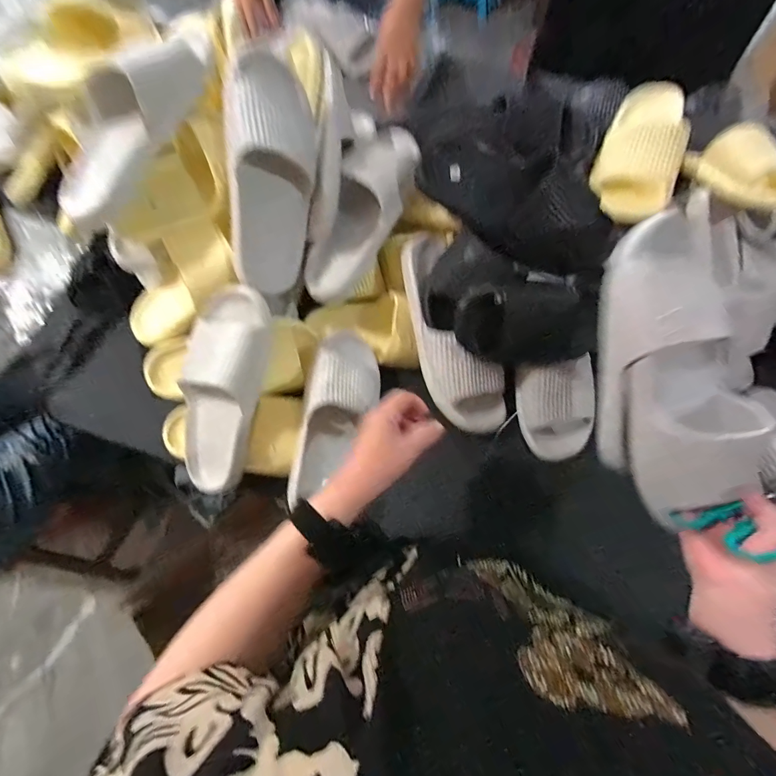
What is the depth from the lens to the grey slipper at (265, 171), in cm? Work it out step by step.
Edge pixels: (266, 47), (279, 297)
True size across the line of sight ≈ 31.2 cm
Size in pixels = √((279 - 266)² + (297 - 47)²) = 250 px
Focal length ≈ 400 px
Distance from the camera = focal length · true size / size in pixels = 400 · 31.2 / 250 = 49.9 cm
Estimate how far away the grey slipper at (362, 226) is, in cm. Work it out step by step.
Edge pixels: (394, 126), (329, 303)
True size across the line of sight ≈ 26.7 cm
Size in pixels = √((394 - 329)² + (303 - 126)²) = 189 px
Distance from the camera = focal length · true size / size in pixels = 400 · 26.7 / 189 = 56.5 cm
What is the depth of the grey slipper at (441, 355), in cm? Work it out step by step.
Edge pixels: (404, 245), (489, 433)
True size across the line of sight ≈ 28.7 cm
Size in pixels = √((489 - 404)² + (433 - 245)²) = 206 px
Distance from the camera = focal length · true size / size in pixels = 400 · 28.7 / 206 = 55.7 cm
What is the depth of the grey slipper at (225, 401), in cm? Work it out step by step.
Edge pixels: (244, 285), (197, 489)
True size across the line of sight ≈ 26.8 cm
Size in pixels = √((244 - 197)² + (489 - 285)²) = 209 px
Distance from the camera = focal length · true size / size in pixels = 400 · 26.8 / 209 = 51.3 cm
